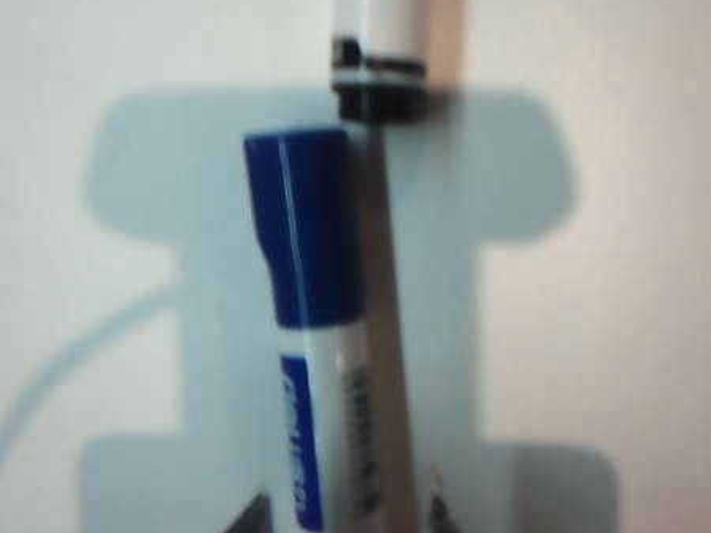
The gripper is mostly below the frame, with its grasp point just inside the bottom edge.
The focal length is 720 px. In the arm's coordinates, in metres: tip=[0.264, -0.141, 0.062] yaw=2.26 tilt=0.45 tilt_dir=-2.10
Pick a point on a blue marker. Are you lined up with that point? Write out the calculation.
Blue marker: pixel (316, 378)
Where the gripper would land: (389, 447)
Gap right in the image ≈ -0.010 m
Gap up in the image ≈ 0.012 m
Image right, in the arm's axes = (cos(yaw), sin(yaw)) = (cos(2.26), sin(2.26)) = (-0.636, 0.772)
Image up, in the arm's axes = (-sin(yaw), cos(yaw)) = (-0.772, -0.636)
Move = gap right × image right + gap up × image up = -0.010 × (-0.636, 0.772) + 0.012 × (-0.772, -0.636) = (-0.003, -0.015) m
Goal = tip + move = (0.264, -0.141) + (-0.003, -0.015) = (0.261, -0.156) m
Length of the move = √((-0.003)² + (-0.015)²) = 0.015 m
Lined up (within 0.02 m)? 0.015 < 0.02, so yes
